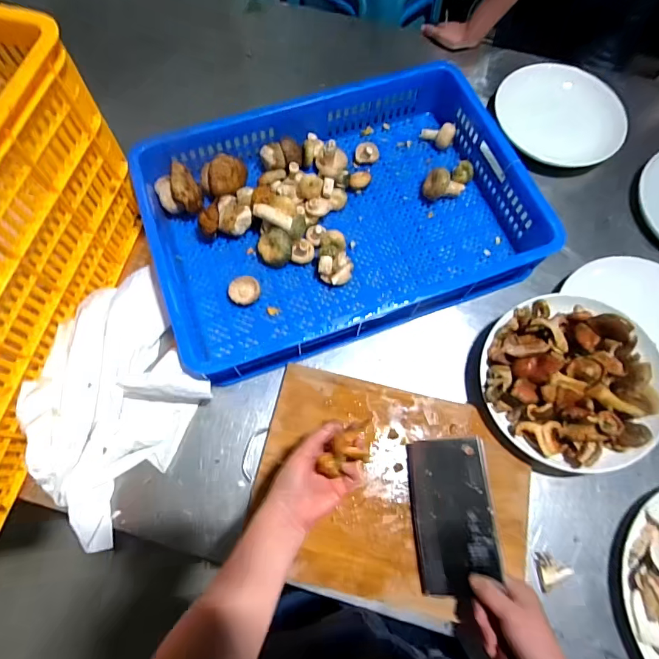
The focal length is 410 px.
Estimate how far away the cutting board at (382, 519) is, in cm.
57.5
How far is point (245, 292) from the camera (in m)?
0.661
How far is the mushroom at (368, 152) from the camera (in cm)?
76.8
